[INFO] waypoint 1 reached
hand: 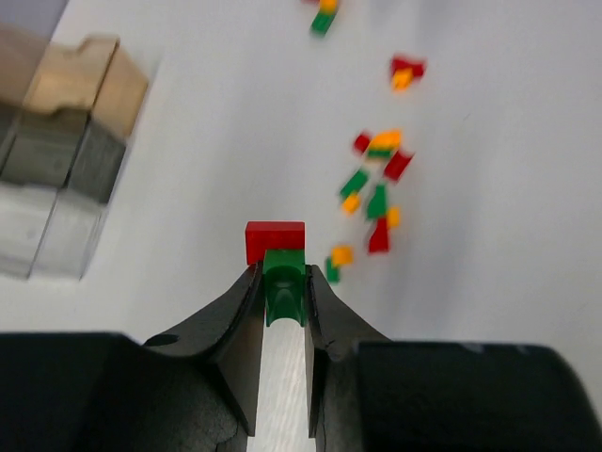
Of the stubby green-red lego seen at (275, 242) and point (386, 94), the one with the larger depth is point (386, 94).
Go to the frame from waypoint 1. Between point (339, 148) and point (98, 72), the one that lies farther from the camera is point (98, 72).
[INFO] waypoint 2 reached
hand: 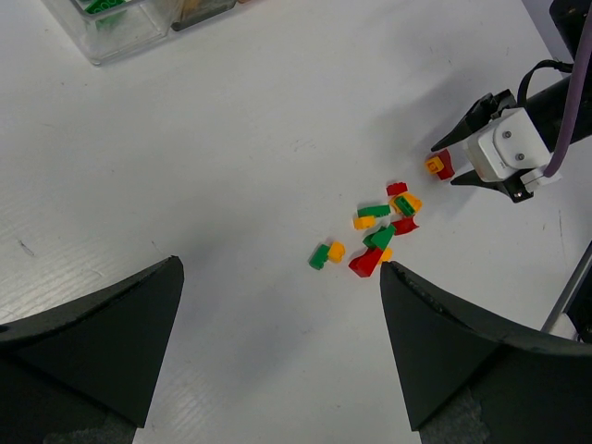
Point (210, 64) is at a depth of 339 mm.
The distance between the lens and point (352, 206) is 385 mm.
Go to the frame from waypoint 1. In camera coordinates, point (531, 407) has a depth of 32 mm.
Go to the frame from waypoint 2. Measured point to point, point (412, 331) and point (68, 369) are 93 mm apart.
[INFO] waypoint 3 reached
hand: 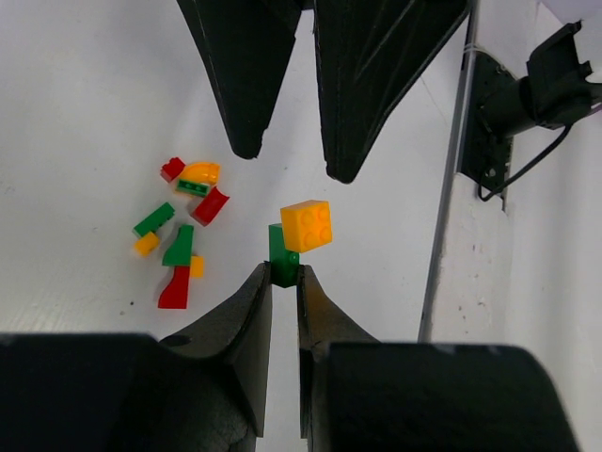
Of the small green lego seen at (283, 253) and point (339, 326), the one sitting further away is the small green lego seen at (283, 253).
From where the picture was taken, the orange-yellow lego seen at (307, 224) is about 132 mm away.
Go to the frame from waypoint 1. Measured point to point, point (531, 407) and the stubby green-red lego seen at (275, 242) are 121 mm apart.
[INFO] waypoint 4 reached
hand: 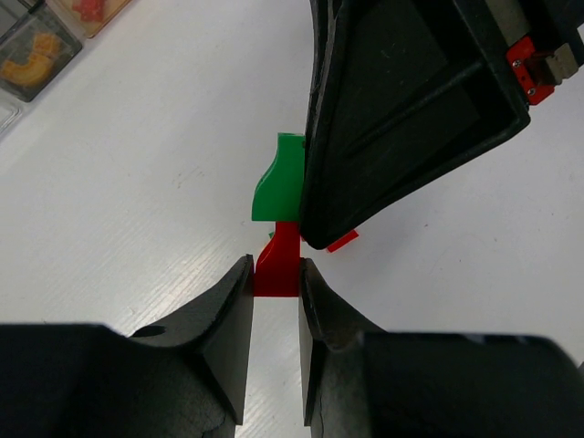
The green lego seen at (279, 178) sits 137 mm from the camera.
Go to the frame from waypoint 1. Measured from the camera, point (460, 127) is 357 mm away.
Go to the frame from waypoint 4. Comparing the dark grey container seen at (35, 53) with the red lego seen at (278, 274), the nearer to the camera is the red lego.
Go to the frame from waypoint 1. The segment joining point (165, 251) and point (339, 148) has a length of 202 mm.
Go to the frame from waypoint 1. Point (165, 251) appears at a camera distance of 368 mm.
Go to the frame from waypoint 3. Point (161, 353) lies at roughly 41 mm from the camera.
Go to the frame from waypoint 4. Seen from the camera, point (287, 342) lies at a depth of 33 mm.
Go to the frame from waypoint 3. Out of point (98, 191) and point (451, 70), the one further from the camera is point (451, 70).
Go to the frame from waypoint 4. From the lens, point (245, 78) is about 332 mm away.
